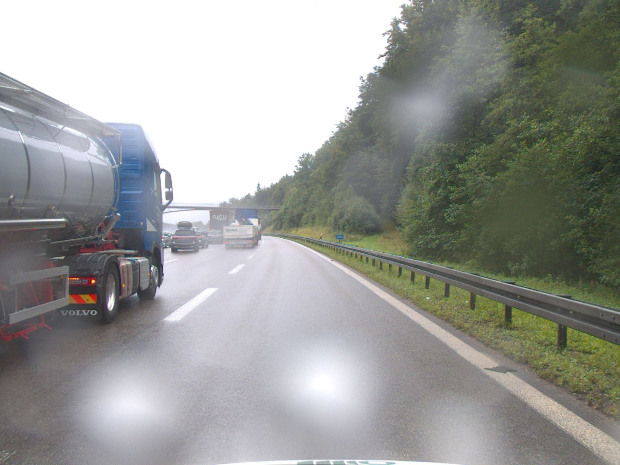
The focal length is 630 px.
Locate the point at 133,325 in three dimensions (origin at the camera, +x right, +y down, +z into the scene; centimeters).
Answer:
(-273, 137, 969)

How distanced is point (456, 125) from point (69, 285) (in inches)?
1055

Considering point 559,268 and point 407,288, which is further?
point 559,268

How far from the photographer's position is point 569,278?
2182 centimetres

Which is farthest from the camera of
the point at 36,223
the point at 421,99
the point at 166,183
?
the point at 421,99

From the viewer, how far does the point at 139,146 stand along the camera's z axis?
13.2 metres

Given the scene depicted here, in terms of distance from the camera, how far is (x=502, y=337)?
8885 millimetres

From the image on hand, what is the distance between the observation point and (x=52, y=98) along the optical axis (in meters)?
8.18

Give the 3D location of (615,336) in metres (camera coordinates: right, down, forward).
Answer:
(2.91, 0.94, 5.95)

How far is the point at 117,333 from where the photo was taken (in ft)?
31.5

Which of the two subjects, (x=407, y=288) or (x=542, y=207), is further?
(x=542, y=207)

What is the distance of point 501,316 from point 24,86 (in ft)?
26.0

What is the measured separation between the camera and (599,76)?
1818 cm

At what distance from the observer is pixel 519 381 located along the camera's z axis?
6.48 m

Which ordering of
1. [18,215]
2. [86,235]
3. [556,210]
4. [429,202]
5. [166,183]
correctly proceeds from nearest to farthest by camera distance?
[18,215] → [86,235] → [166,183] → [556,210] → [429,202]

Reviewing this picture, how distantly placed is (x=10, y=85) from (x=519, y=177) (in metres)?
18.8

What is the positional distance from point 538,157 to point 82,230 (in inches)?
649

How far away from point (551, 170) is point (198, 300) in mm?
14184

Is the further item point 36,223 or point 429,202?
point 429,202

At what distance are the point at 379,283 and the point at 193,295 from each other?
6345mm

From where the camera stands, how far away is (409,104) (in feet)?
215

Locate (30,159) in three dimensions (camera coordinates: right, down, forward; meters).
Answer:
(-3.38, -0.85, 7.59)

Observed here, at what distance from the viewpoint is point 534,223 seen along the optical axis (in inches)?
829
